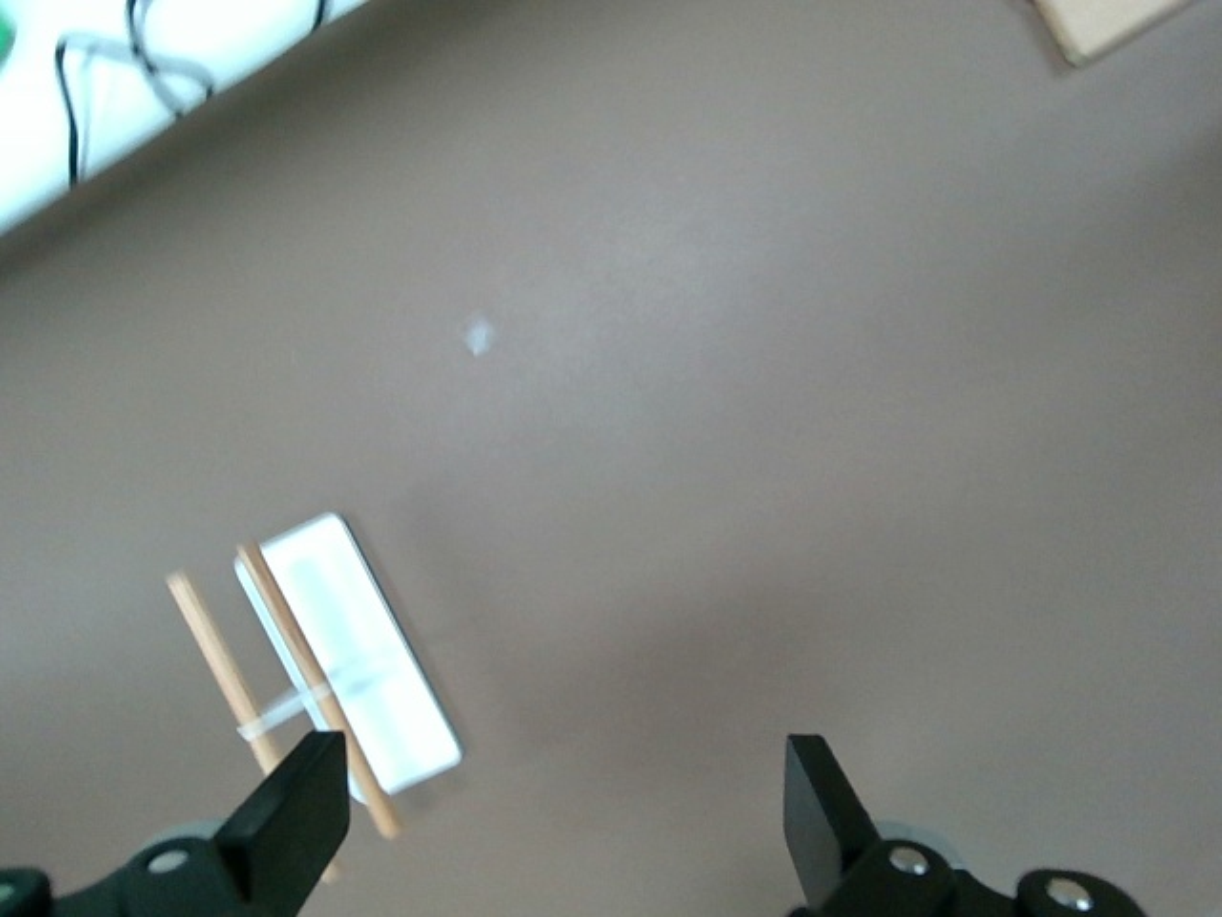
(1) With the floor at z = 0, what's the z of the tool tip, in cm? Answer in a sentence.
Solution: The drop is 45.7cm.
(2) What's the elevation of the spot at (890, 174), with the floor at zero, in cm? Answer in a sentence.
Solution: It's 0.0cm up.
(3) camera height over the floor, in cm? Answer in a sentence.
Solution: The camera is at 61.5cm.
